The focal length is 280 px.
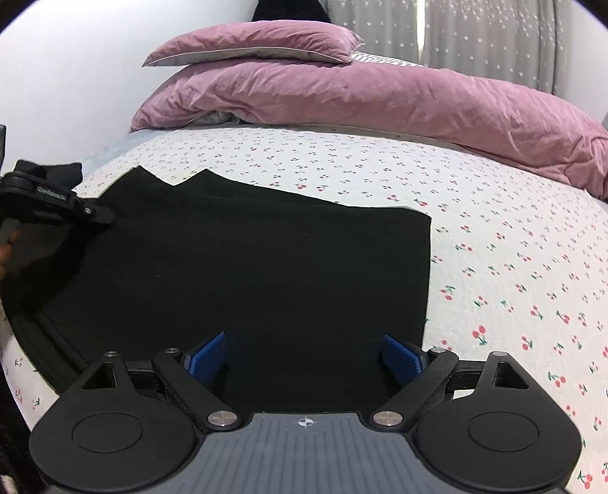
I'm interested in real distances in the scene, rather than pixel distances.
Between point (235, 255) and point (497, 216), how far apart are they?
0.32m

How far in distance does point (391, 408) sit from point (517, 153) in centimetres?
68.8

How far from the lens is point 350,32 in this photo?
2.021 ft

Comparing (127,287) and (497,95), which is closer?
(127,287)

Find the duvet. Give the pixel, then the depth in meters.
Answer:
(379, 99), 0.512 meters

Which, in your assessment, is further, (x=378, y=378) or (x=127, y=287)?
(x=127, y=287)

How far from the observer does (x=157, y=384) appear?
0.273 feet

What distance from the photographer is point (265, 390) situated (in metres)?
0.12

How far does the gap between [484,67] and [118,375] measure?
2.43 metres

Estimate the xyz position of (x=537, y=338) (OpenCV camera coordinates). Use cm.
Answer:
(17.7, 5.3, 15.8)

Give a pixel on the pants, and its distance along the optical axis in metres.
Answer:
(266, 266), 0.185 metres

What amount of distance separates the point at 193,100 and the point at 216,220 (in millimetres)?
620

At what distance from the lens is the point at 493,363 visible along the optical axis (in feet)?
0.26

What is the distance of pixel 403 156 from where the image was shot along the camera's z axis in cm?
45.8

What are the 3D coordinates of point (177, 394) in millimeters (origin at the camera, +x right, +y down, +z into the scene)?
(-36, 34, 67)

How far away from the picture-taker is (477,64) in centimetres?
138.3

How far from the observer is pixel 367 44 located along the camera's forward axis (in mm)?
1631

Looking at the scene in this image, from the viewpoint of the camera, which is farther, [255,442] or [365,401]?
[365,401]

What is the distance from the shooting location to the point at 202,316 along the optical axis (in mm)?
159
